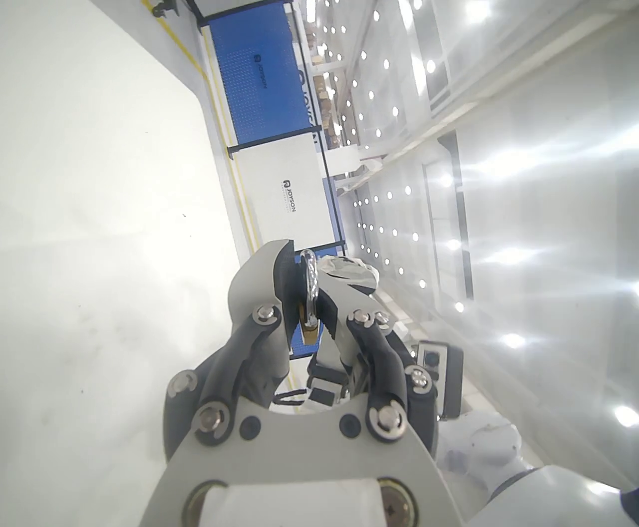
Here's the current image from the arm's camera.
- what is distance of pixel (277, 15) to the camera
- Roughly 262.6 cm.
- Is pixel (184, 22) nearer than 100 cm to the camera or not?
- No
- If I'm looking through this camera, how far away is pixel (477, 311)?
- About 418.8 cm from the camera.
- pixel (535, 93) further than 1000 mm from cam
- Yes
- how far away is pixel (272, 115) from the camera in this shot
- Estimated at 293.2 cm.
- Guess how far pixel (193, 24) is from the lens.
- About 251.8 cm from the camera.
